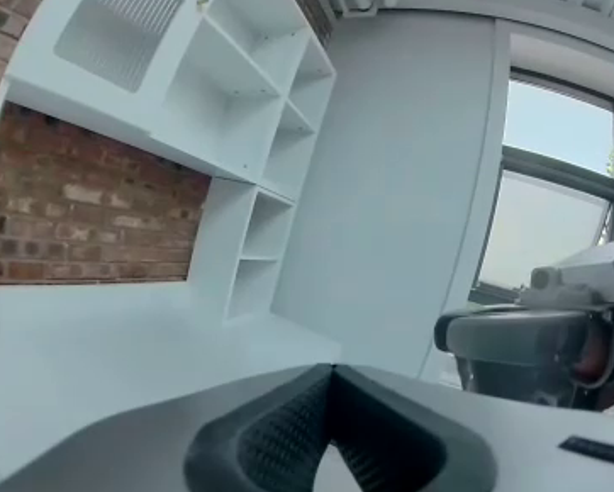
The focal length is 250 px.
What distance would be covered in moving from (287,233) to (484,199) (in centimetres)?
95.9

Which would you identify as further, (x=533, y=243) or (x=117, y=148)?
(x=533, y=243)

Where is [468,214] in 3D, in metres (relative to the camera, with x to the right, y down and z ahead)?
(0.778, -0.153, 1.082)

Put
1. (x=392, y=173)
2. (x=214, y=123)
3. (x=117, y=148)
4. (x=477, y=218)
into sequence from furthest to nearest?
(x=392, y=173)
(x=477, y=218)
(x=214, y=123)
(x=117, y=148)

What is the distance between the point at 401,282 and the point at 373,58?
4.394ft

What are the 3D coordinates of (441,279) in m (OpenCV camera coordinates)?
(0.645, 0.162, 1.117)

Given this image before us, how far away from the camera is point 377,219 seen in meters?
1.244

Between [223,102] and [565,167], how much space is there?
184.9 cm

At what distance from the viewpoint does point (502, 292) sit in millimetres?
1195

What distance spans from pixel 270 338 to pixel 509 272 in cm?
137.7

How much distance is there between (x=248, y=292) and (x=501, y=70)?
5.923 feet

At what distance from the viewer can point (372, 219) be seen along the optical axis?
125.4cm

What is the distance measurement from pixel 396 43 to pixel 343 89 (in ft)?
1.529

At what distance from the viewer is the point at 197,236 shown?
947 millimetres

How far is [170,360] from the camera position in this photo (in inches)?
22.97

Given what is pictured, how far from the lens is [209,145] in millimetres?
895

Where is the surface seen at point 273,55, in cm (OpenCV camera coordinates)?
(-14.0, -73.1, 84.6)

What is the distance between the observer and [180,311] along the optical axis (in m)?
0.867

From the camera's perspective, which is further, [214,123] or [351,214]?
[351,214]

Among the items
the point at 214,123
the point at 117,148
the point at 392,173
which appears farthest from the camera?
the point at 392,173

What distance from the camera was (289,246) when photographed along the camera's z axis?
1414 millimetres

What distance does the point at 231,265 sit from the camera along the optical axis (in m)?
0.863
